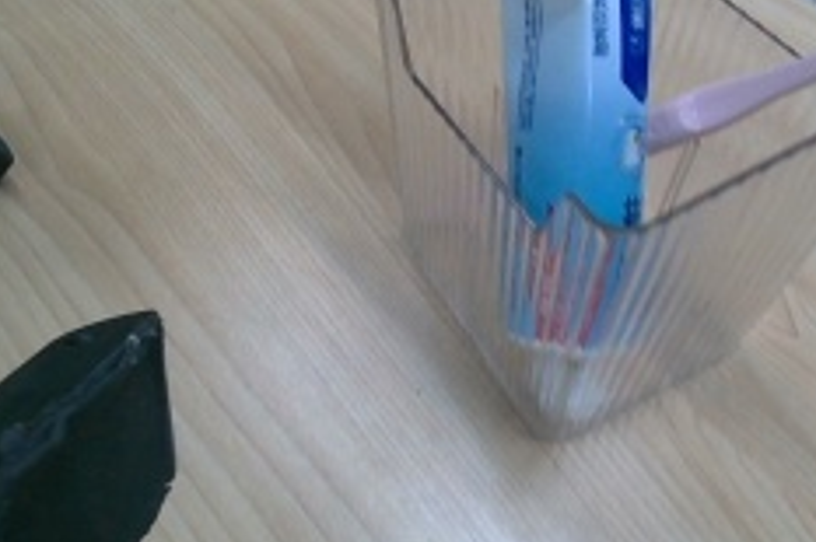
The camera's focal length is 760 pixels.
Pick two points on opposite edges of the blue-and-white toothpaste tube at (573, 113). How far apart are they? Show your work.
True span: about 3.8 cm
Edge pixels: (509, 113), (646, 113)
Span in pixels = 646 - 509 = 137 px
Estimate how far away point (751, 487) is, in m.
0.23
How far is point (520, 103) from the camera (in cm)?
21.1
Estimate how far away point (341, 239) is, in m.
0.28
